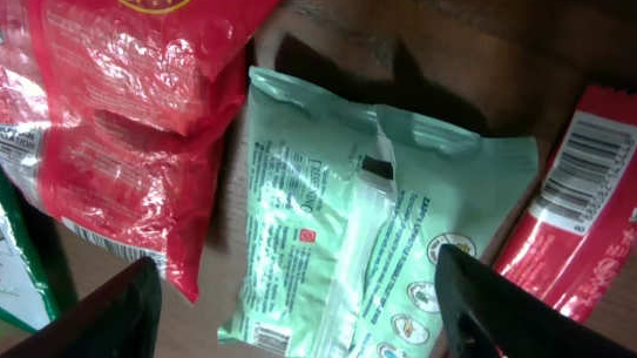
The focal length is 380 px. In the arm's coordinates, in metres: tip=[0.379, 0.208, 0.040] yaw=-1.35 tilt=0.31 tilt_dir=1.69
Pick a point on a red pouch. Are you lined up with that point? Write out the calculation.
Red pouch: at (595, 205)
Spot straight below the gripper: (317, 220)
Offset right in the image ≈ 0.075 m
Offset up in the image ≈ 0.014 m
Image right, in the arm's axes = (cos(yaw), sin(yaw)) = (cos(-1.35), sin(-1.35)) = (0.219, -0.976)
Image up, in the arm's axes = (-sin(yaw), cos(yaw)) = (0.976, 0.219)
Move = offset right · image right + offset up · image up = 0.075 · (0.219, -0.976) + 0.014 · (0.976, 0.219) = (0.030, -0.070) m
Target = tip + move = (0.379, 0.208) + (0.030, -0.070) = (0.409, 0.138) m
Length of the move = √(0.030² + (-0.070)²) = 0.076 m
Lined up (within 0.02 m)? 0.076 ≥ 0.02, so no
